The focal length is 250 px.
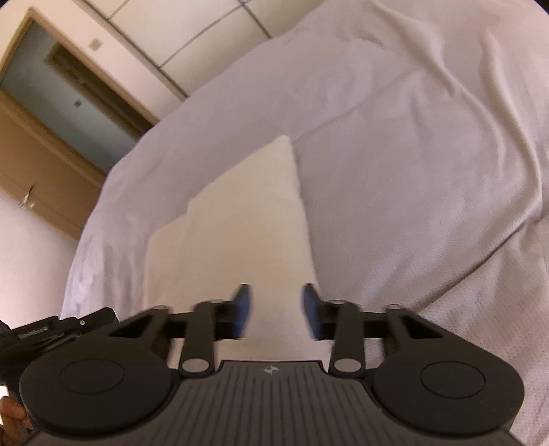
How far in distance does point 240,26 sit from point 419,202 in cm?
178.0

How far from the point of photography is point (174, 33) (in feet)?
4.012

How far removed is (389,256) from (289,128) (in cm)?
28.3

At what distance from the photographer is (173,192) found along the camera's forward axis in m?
0.526

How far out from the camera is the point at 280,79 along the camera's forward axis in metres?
0.537

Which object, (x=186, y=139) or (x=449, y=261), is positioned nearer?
(x=449, y=261)

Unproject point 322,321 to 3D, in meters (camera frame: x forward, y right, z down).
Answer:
(0.094, 0.019, 0.035)

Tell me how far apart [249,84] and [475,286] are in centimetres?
69.5

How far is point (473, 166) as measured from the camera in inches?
7.45

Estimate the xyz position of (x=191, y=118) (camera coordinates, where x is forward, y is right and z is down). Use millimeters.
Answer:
(752, -272, -377)

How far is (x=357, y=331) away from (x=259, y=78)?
71.1 centimetres

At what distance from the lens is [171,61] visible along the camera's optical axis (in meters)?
1.387

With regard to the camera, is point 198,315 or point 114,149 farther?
point 114,149

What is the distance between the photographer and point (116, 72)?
1.287 meters

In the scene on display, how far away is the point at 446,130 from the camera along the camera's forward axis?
0.711 ft

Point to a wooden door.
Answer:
(45, 161)

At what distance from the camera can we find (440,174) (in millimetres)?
210

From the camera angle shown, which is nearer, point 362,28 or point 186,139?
point 362,28
